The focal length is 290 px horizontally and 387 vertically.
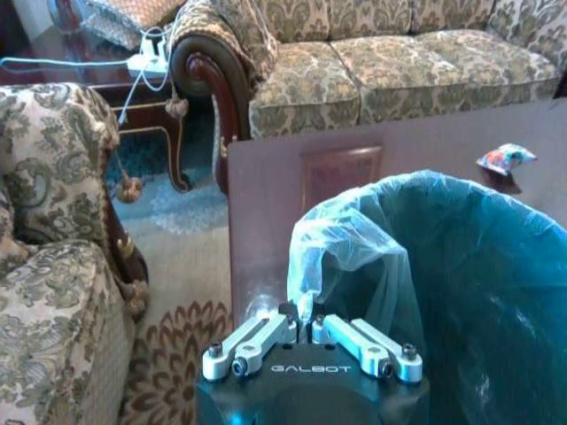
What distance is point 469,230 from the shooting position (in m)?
0.238

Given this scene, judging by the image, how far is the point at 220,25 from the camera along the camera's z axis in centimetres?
122.5

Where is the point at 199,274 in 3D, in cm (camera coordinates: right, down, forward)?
(-38.9, 20.1, 125.8)

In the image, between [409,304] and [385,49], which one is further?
[385,49]

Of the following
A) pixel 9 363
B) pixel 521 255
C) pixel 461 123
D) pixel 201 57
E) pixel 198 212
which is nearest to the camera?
pixel 521 255

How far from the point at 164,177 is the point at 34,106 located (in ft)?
2.886

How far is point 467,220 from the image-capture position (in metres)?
0.237

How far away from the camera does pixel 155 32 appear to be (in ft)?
4.244

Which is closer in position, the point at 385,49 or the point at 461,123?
the point at 461,123

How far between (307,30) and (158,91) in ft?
3.005

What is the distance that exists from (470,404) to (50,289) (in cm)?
83.3

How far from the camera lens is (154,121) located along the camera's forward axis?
4.352 ft

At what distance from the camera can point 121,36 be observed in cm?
140.0

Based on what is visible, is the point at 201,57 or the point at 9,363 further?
the point at 201,57

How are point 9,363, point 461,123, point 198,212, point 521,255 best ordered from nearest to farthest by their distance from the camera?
point 521,255 < point 9,363 < point 461,123 < point 198,212

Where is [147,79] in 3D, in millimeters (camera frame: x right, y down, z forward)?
(-622, -446, 1261)

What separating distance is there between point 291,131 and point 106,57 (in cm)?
95.6

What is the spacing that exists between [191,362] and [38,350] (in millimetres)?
518

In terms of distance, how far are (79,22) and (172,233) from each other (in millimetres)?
1086

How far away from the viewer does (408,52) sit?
1.525 metres

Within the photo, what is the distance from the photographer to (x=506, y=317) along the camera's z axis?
237 mm

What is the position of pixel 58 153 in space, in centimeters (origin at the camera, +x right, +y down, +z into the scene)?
(-60.2, -11.8, 74.5)

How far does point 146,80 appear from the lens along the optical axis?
1.251 m
